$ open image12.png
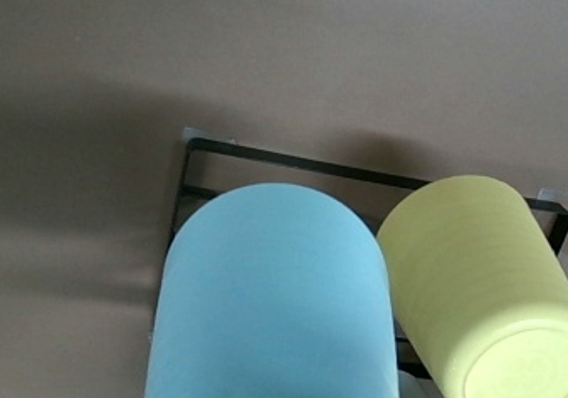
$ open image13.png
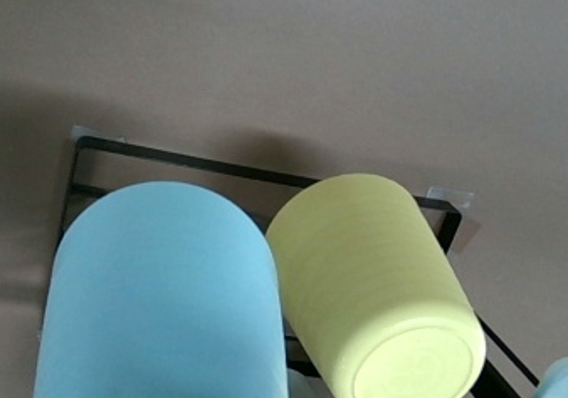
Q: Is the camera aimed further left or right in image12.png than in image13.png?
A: left
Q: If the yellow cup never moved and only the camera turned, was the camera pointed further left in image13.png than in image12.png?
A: no
